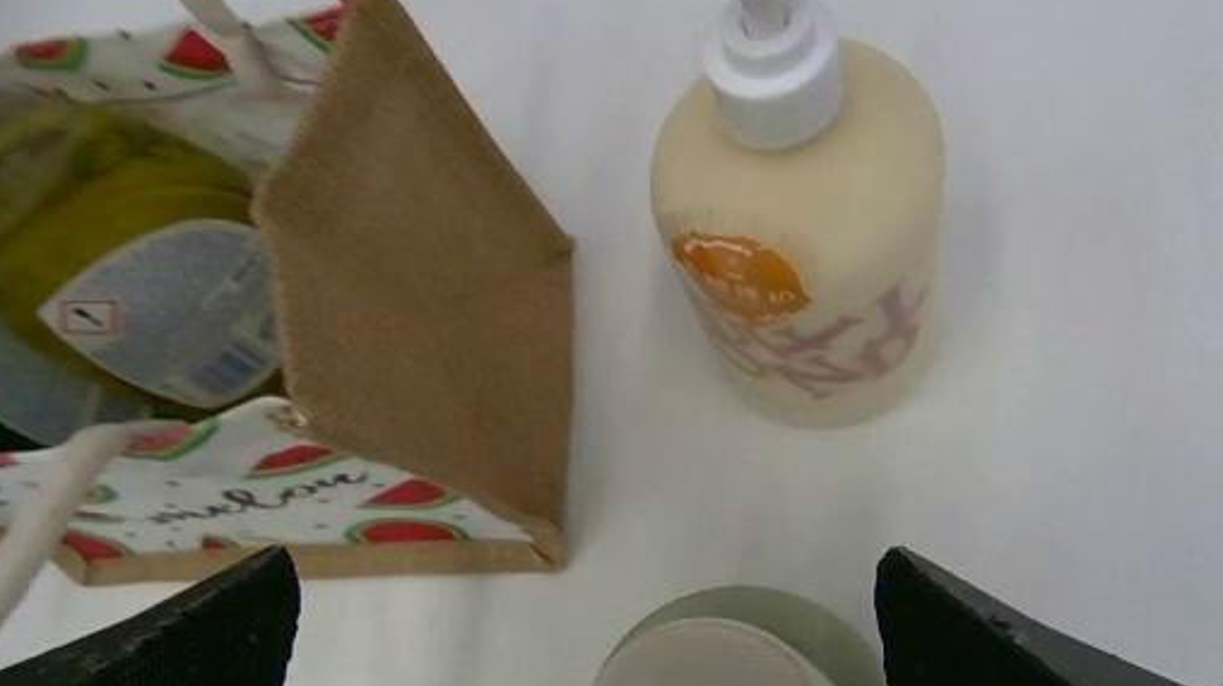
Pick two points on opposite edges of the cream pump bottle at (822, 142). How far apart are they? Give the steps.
Real span ≈ 7.1 cm
Edge pixels: (659, 132), (943, 151)
Apparent span = √((943 - 659)² + (151 - 132)²) = 285 px
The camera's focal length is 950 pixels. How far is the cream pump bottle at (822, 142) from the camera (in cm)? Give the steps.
Distance = focal length × real span / apparent span = 950 × 7.1 / 285 = 23.7 cm
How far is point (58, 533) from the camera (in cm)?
20.1
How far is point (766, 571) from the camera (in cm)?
32.1
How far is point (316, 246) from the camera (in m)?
0.244
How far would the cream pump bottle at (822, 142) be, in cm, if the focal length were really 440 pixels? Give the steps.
Distance = focal length × real span / apparent span = 440 × 7.1 / 285 = 11.0 cm
